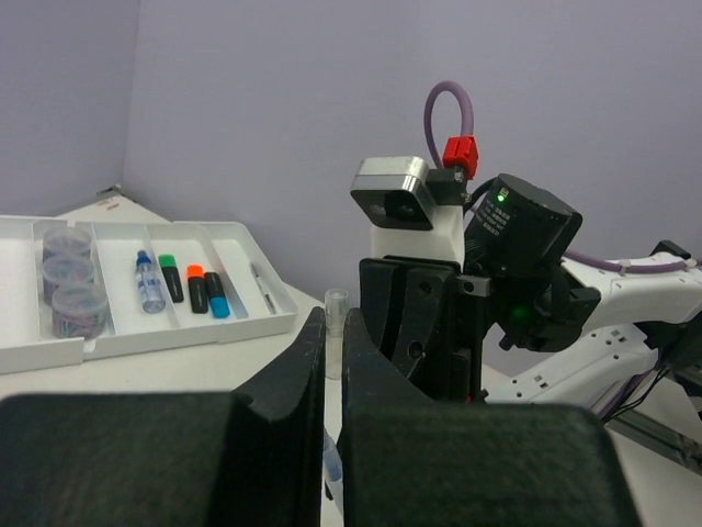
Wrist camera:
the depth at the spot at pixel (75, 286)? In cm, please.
About 55.5 centimetres
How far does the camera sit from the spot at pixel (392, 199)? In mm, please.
About 228 millimetres
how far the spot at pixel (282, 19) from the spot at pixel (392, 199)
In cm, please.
About 58.9 centimetres
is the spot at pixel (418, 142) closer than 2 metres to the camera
Yes
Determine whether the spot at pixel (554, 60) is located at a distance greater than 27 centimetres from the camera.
Yes
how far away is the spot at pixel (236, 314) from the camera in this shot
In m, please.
About 0.691 metres
